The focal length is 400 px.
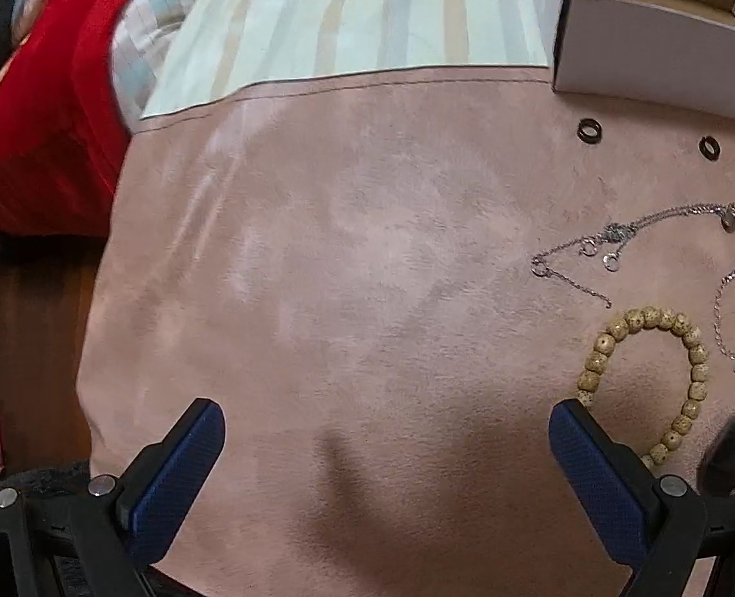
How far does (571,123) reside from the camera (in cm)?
16.5

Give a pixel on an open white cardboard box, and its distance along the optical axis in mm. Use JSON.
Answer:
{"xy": [679, 36], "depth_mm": 101}

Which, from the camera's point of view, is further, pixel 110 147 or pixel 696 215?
pixel 110 147

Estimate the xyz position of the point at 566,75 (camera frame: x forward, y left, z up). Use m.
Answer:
(0.154, -0.097, 0.110)

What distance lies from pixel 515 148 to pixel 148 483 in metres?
0.19

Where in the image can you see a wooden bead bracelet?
(650, 358)

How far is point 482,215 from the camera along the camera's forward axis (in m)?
0.17

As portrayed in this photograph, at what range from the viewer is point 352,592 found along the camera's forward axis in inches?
6.25

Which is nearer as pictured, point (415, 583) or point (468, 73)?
point (415, 583)

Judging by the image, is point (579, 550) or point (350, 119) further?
point (350, 119)

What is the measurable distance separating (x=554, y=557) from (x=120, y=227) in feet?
1.05

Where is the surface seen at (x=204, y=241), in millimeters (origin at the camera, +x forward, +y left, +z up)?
(209, 92, 32)

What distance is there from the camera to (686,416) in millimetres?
130

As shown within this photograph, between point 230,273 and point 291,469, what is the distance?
105mm

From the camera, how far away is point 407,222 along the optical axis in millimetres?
180

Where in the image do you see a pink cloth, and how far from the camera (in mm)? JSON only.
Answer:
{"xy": [356, 262], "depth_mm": 184}

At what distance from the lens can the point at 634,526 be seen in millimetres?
59

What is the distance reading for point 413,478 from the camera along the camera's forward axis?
0.16 meters

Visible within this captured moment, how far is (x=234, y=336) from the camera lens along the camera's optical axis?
7.68 inches

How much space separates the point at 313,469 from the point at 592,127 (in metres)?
0.22
